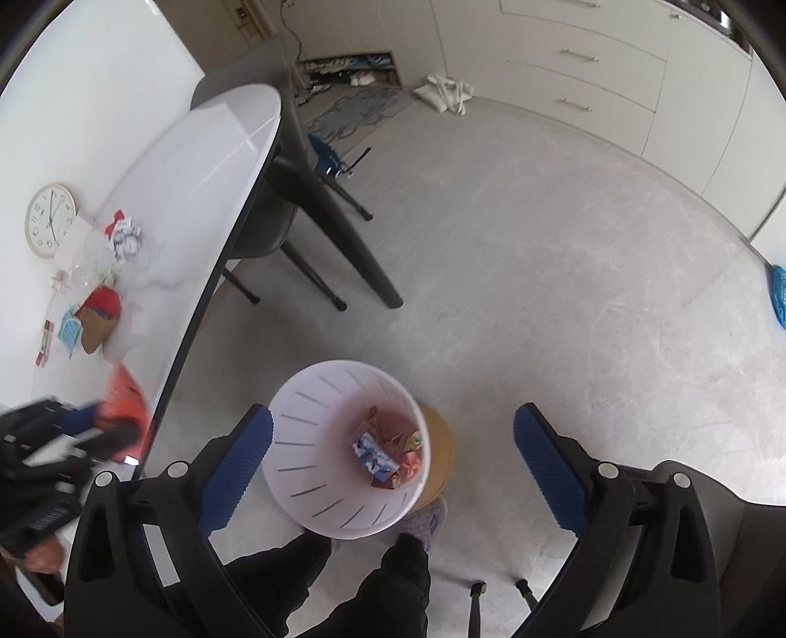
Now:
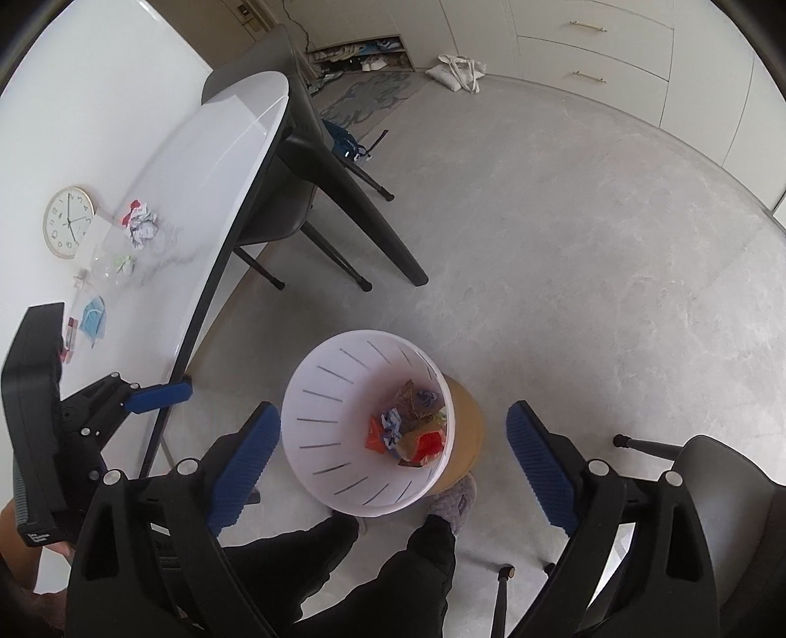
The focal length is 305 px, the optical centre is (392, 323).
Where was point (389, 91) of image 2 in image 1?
[375, 107]
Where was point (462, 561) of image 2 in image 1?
[434, 578]
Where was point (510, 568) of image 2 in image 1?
[481, 584]
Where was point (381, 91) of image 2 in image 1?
[367, 107]
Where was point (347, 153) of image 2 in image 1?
[328, 170]
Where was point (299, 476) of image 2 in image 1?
[278, 498]
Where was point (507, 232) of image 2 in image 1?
[484, 257]
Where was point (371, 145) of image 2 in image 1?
[353, 162]
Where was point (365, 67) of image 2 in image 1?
[353, 82]
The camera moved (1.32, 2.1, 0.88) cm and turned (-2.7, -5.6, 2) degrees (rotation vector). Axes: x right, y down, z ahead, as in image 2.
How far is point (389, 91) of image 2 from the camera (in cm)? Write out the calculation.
Same point in image 1: (375, 107)
Lens distortion: too large to triangulate
Depth by eye: about 155.7 cm
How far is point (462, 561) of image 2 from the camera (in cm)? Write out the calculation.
Same point in image 1: (434, 578)
Lens distortion: too large to triangulate
Depth by eye: about 67.7 cm
